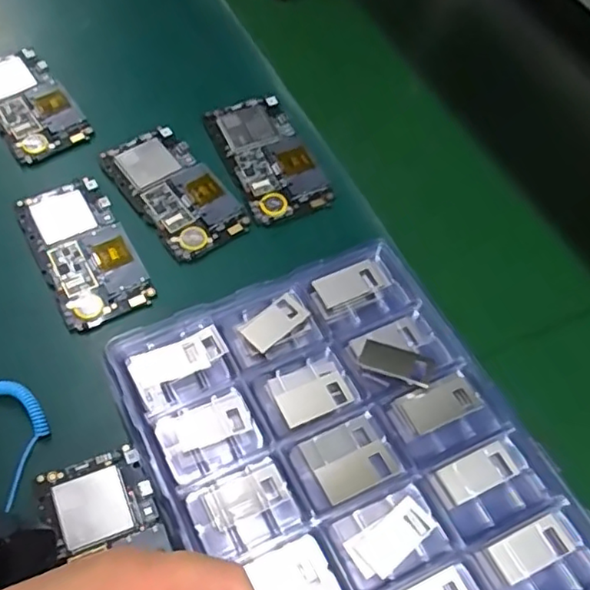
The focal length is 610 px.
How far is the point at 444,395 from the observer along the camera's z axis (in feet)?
1.226

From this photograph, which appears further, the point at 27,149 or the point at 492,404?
the point at 27,149

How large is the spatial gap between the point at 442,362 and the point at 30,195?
33.5cm

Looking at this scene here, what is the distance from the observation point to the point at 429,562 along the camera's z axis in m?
0.320

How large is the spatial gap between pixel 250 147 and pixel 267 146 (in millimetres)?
14

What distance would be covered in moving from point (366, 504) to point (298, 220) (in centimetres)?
22.9

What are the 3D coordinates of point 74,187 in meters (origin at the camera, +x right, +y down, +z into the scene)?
(-0.174, -0.084, 0.474)

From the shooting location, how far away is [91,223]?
45.9 centimetres

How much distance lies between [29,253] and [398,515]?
311 millimetres

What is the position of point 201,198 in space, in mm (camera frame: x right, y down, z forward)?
(-73, -74, 478)

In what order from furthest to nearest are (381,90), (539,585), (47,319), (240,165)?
(381,90), (240,165), (47,319), (539,585)

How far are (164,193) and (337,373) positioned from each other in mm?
207

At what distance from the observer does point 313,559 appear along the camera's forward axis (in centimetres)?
31.6

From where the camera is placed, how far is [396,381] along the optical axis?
37.2cm

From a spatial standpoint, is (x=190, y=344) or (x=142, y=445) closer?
(x=142, y=445)

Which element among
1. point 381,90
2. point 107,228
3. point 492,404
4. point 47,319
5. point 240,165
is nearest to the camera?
point 492,404

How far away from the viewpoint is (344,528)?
0.326 meters

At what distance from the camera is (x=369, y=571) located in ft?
1.041

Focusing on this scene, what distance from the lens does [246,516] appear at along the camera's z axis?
32.4cm

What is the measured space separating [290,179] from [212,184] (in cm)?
6.2

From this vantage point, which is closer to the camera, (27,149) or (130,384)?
(130,384)

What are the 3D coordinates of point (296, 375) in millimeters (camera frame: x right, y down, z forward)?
(0, 49, 372)

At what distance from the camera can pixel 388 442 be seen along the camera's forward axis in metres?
0.354
